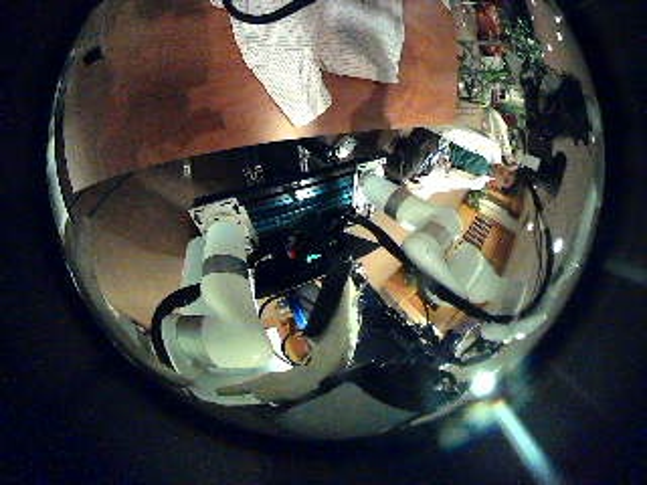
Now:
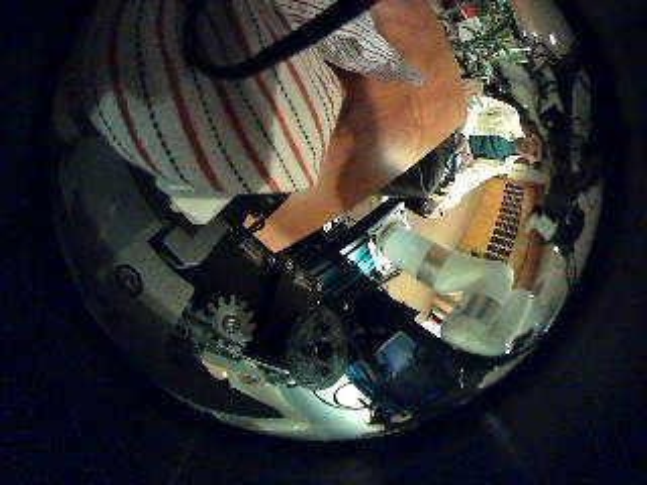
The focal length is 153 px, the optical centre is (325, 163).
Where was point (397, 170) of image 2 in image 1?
[388, 123]
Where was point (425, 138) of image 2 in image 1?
[413, 115]
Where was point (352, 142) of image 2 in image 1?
[369, 91]
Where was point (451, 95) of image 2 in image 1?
[443, 101]
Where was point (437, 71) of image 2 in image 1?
[437, 79]
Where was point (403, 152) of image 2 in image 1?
[396, 115]
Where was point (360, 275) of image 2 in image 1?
[340, 204]
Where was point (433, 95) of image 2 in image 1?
[428, 92]
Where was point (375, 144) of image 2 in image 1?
[381, 99]
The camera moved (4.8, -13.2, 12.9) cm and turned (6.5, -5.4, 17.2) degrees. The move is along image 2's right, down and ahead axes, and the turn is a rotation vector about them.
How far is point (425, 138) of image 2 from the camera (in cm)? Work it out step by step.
In image 1: (413, 115)
Lens distortion: too large to triangulate
Depth by eye ≈ 30.5 cm
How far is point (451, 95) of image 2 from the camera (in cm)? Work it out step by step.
In image 1: (443, 101)
Lens distortion: too large to triangulate
Depth by eye ≈ 36.9 cm
